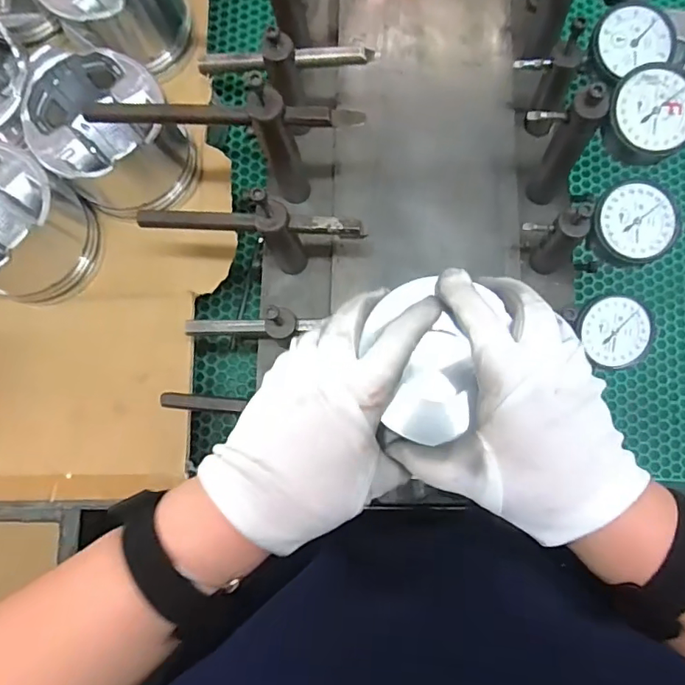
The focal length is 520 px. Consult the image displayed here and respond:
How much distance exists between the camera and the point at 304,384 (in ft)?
0.96

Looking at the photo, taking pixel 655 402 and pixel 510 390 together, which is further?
pixel 655 402

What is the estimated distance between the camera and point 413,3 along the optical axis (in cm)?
46.2

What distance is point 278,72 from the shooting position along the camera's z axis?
1.260 ft

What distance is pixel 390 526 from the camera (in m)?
0.30

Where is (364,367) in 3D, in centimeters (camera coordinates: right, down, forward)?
(1.3, 1.4, 28.5)

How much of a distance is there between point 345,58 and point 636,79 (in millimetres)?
195

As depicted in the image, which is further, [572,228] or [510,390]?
[572,228]

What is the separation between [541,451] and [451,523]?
0.281 ft

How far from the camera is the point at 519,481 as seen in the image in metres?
0.26

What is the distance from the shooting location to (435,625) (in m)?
0.22

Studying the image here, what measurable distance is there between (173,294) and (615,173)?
0.35m

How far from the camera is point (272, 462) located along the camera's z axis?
0.28m

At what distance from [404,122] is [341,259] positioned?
0.13 meters

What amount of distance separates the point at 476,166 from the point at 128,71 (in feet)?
0.89

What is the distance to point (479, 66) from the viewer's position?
439 millimetres

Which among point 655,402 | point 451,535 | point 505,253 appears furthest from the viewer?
point 655,402

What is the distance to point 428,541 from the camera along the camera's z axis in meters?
0.29

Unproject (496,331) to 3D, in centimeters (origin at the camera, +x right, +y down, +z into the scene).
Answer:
(8.3, -0.6, 27.3)

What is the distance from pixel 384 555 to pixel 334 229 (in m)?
0.21

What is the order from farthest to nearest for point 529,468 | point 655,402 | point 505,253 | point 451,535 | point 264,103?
point 655,402, point 505,253, point 264,103, point 451,535, point 529,468

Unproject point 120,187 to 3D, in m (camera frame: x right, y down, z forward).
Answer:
(-0.177, -0.124, 0.441)
